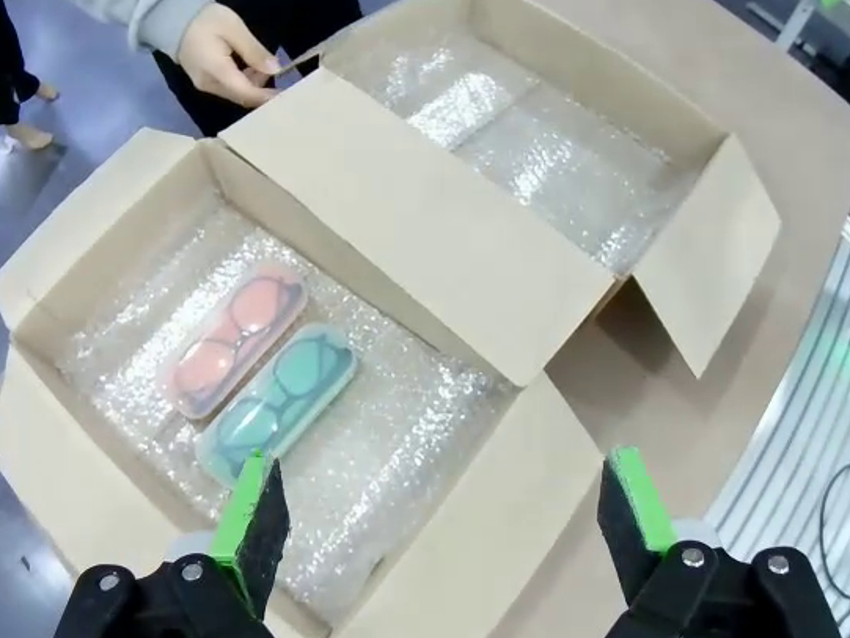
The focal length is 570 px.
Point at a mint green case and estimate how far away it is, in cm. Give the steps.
Location: (277, 403)
Opposite edges: (212, 476), (344, 337)
Apparent size = sqrt((344 - 212)**2 + (476 - 337)**2) = 192 px
Physical size ~ 16.3 cm
Depth = focal length * physical size / apparent size = 570 * 16.3 / 192 = 48.4 cm
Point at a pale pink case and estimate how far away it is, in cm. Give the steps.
Location: (236, 344)
Opposite edges: (176, 407), (289, 278)
Apparent size = sqrt((289 - 176)**2 + (407 - 278)**2) = 171 px
Physical size ~ 16.0 cm
Depth = focal length * physical size / apparent size = 570 * 16.0 / 171 = 53.3 cm
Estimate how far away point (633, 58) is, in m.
0.707
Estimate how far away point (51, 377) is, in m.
0.426
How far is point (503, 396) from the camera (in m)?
0.481
